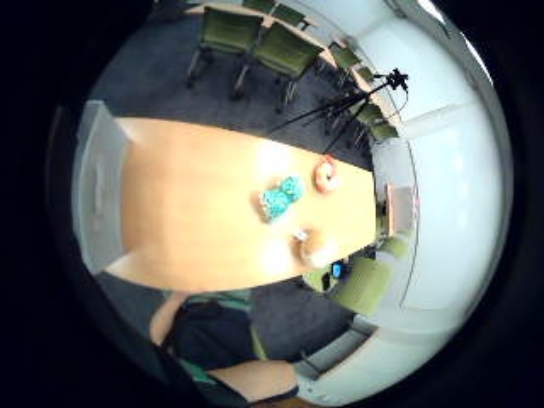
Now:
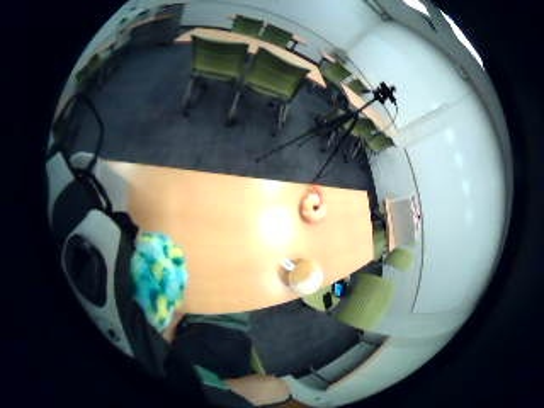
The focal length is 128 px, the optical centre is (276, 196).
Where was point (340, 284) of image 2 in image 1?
[339, 266]
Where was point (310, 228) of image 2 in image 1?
[323, 198]
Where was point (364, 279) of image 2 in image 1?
[362, 263]
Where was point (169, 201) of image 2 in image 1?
[173, 156]
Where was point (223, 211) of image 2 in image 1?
[234, 170]
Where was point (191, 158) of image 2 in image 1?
hidden
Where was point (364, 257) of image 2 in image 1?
[367, 237]
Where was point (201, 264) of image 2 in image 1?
[206, 229]
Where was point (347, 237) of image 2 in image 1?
[354, 214]
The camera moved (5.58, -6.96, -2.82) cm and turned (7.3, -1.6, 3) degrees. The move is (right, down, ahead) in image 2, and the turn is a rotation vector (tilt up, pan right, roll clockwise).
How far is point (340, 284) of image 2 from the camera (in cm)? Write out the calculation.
Same point in image 1: (339, 266)
Lens distortion: too large to triangulate
Estimated depth ≈ 87.8 cm
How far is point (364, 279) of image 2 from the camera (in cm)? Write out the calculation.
Same point in image 1: (362, 263)
Lens distortion: too large to triangulate
Estimated depth ≈ 85.2 cm
